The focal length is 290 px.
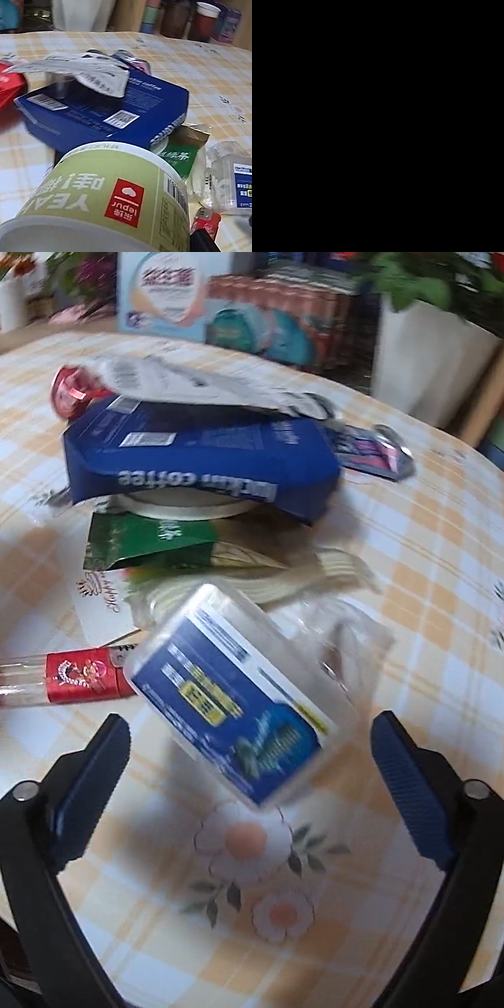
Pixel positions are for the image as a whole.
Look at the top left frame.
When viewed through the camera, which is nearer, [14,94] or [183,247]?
[183,247]

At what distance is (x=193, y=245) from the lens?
102 mm

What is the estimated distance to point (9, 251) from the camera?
98mm

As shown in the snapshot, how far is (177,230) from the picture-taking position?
3.72 inches

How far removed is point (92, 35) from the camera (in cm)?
55.8

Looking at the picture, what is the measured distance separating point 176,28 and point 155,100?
0.513 meters

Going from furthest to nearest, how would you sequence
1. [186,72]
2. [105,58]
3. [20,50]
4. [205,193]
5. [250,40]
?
[250,40] > [186,72] > [20,50] > [105,58] > [205,193]

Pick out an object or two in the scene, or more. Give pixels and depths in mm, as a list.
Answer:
- bottle (246, 185): 247 mm
- green paper cup (105, 218): 82 mm

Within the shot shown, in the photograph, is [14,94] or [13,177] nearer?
[13,177]

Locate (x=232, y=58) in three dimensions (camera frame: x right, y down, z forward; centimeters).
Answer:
(27.0, -17.1, 67.7)

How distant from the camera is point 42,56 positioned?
0.437 m

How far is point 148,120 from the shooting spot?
263 mm

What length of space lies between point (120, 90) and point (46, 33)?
0.336 m

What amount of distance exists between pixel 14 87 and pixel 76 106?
6.9cm

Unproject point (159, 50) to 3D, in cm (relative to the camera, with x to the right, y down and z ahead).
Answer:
(6.9, -15.3, 57.1)

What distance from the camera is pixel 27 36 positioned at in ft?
1.622

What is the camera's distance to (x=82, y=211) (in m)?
0.083

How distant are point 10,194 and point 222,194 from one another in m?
0.187
